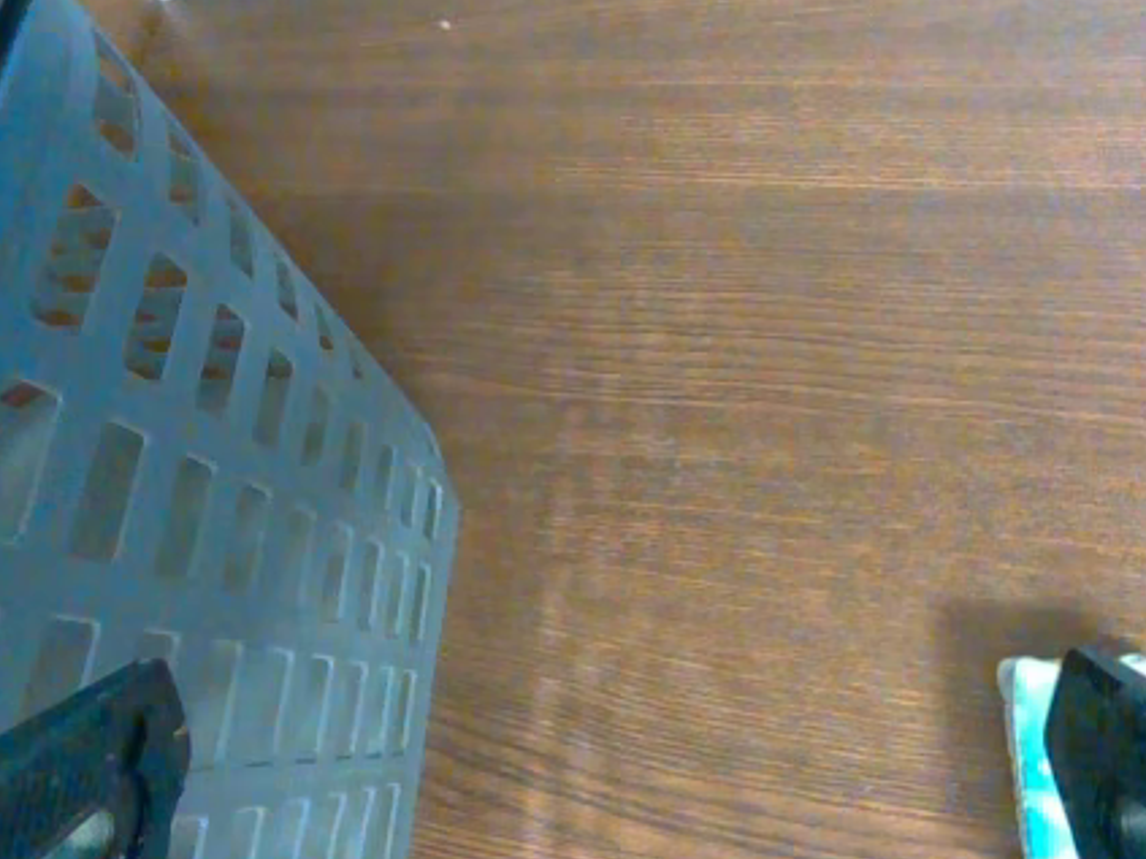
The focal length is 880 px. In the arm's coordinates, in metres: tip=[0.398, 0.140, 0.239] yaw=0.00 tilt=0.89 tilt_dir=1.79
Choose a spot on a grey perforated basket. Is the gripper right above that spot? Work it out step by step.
Grey perforated basket: pixel (123, 475)
Where the gripper would land: (798, 749)
Gap right in the picture ≈ -0.104 m
Gap up in the picture ≈ 0.043 m
Picture right, in the arm's axes = (cos(yaw), sin(yaw)) = (cos(0.00), sin(0.00)) = (1.000, 0.000)
Picture up, in the arm's axes = (-sin(yaw), cos(yaw)) = (0.000, 1.000)
Move = gap right × picture right + gap up × picture up = -0.104 × (1.000, 0.000) + 0.043 × (0.000, 1.000) = (-0.104, 0.043) m
Goal = tip + move = (0.398, 0.140) + (-0.104, 0.043) = (0.294, 0.183) m
Length of the move = √((-0.104)² + 0.043²) = 0.113 m
Lined up (within 0.02 m)? 0.113 ≥ 0.02, so no
